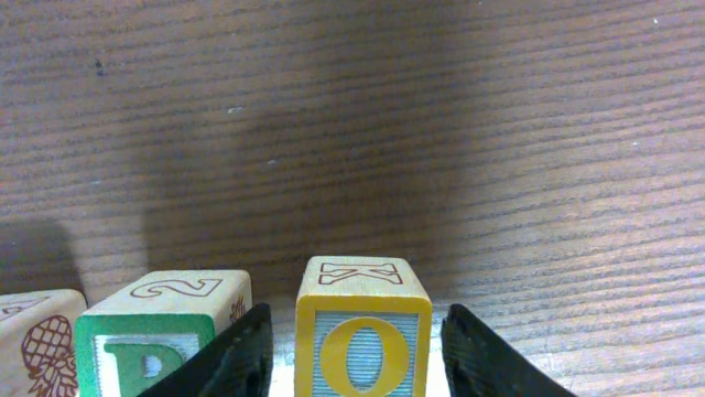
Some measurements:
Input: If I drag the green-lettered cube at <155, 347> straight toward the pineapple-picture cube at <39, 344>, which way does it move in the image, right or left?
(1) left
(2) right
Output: 1
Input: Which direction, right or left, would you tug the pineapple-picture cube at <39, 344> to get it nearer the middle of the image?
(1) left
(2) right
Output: 2
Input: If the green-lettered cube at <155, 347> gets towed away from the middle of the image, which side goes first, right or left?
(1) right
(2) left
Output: 2
